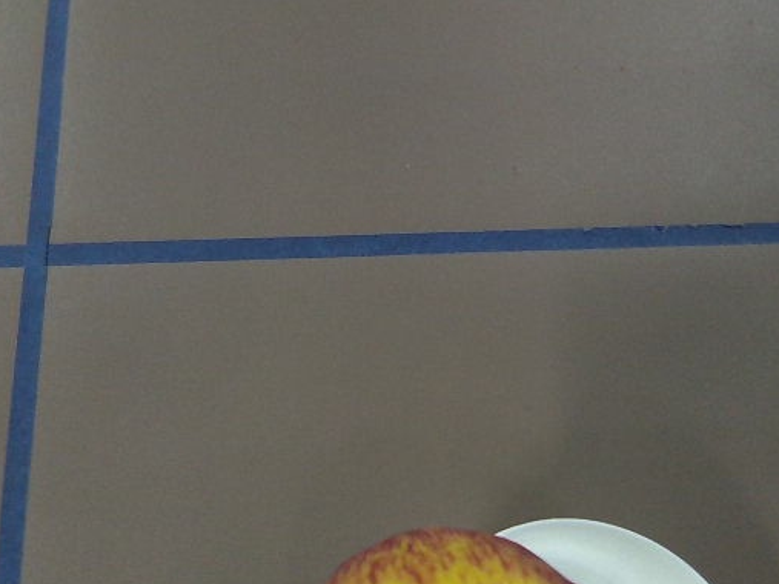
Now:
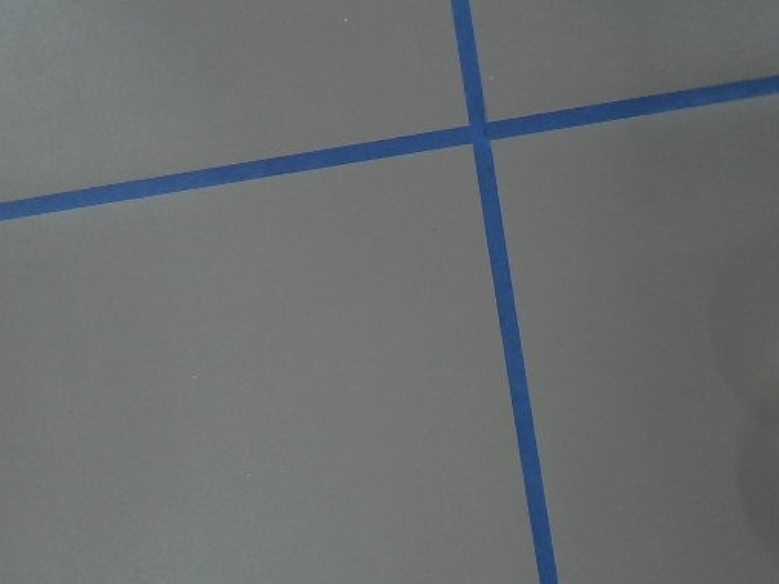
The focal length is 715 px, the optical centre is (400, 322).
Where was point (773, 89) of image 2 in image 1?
[410, 252]
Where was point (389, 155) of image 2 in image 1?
out of view
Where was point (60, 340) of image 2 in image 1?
out of view
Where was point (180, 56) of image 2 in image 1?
out of view
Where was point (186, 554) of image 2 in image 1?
out of view
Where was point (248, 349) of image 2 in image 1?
out of view
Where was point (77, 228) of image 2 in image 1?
out of view
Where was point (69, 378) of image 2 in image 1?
out of view
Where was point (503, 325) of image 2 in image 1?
[5, 513]
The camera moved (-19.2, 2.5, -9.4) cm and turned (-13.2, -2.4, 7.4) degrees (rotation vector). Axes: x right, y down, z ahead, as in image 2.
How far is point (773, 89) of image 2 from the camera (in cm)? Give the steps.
In image 1: (410, 252)
Lens distortion: small
Without the rotation = (410, 252) rotated by (13.2, 2.4, -7.4) degrees = (421, 76)
Shift in x = 421 - 773 = -352 px
Pixels from centre = 421 - 400 = 21 px
Depth = (focal length × move right - pixels from centre × move ahead) / shift = (715 × (-19.2) - 21 × (-9.4)) / (-352) = (-13728 - (-197.4)) / (-352) = -13530.6 / (-352) = 38.4 cm
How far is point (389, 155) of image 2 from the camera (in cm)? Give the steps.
In image 1: out of view, so can't triangulate
Depth by eye ≈ 39.2 cm
